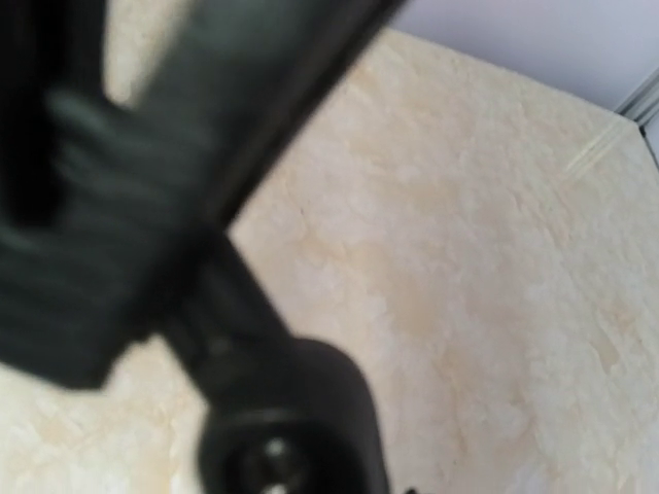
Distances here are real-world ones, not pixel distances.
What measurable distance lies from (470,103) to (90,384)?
1.647 feet

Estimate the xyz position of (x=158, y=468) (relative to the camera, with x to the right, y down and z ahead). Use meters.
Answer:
(-0.082, 0.110, 0.242)

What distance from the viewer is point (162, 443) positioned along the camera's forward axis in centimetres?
25.0

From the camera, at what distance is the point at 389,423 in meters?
0.30

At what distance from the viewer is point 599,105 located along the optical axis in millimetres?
657

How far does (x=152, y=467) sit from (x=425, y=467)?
0.501 feet

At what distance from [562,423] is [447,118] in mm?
279

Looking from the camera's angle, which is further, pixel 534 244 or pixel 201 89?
pixel 534 244

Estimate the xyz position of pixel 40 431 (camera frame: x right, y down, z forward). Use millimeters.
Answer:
(-139, 90, 231)

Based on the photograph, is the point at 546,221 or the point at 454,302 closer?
the point at 454,302

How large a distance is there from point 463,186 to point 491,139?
0.08 meters

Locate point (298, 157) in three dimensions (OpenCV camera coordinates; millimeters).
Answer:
(-19, -65, 380)

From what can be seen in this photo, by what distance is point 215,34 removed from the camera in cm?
3.2

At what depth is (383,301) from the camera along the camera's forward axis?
340mm

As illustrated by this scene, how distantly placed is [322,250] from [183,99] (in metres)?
0.31

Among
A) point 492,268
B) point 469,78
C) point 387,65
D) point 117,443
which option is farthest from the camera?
point 469,78

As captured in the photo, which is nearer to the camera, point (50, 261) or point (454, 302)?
point (50, 261)

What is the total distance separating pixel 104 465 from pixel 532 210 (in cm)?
38.3

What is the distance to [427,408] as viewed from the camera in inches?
12.20

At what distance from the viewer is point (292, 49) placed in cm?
3.5

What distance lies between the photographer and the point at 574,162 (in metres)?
0.51

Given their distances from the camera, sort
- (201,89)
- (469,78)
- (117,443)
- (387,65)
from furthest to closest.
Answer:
(469,78) > (387,65) > (117,443) > (201,89)

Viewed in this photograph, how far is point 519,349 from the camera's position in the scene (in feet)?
1.17
